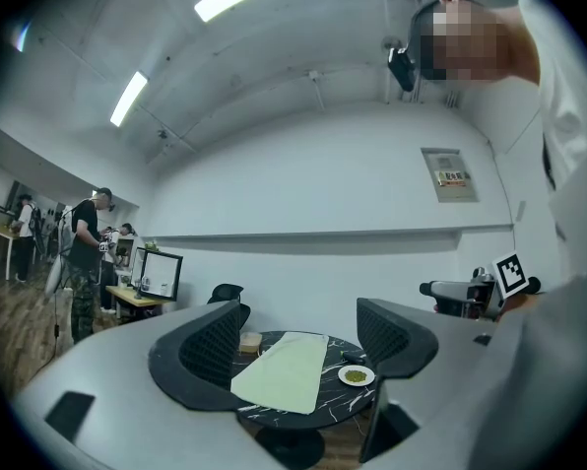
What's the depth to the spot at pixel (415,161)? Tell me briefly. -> Maybe 93 cm.
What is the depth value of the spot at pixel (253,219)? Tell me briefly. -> It's about 135 cm away.
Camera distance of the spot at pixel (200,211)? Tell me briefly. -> The depth is 172 cm.
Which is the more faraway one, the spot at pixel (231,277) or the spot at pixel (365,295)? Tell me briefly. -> The spot at pixel (231,277), by depth.
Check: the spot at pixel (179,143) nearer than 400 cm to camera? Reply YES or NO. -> YES.
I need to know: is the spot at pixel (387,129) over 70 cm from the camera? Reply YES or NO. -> YES.
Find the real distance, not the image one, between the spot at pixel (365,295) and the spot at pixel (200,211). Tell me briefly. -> Somewhere around 201 cm.
